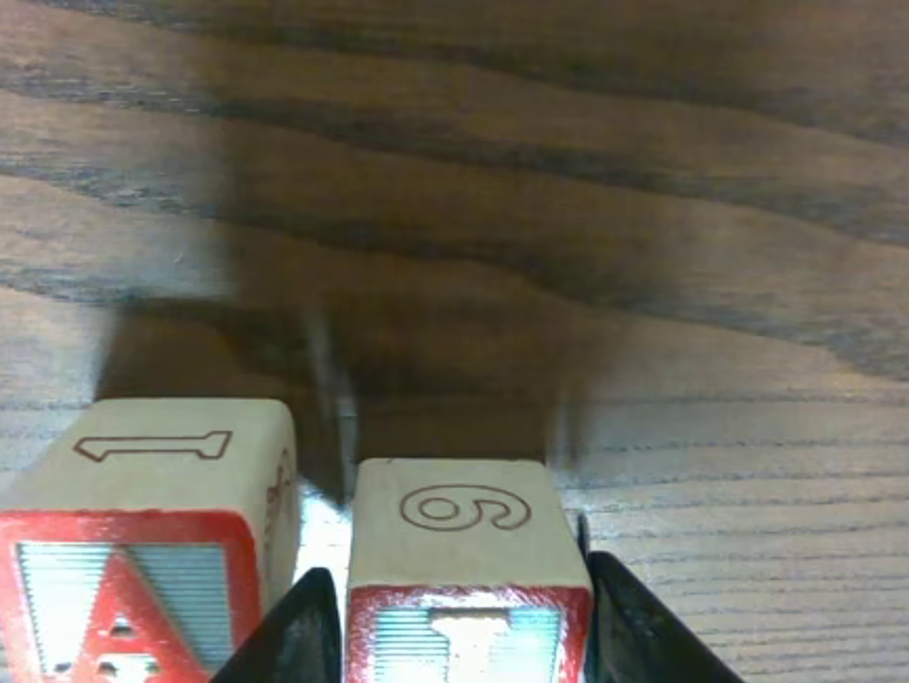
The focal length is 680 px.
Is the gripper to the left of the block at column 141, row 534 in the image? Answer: No.
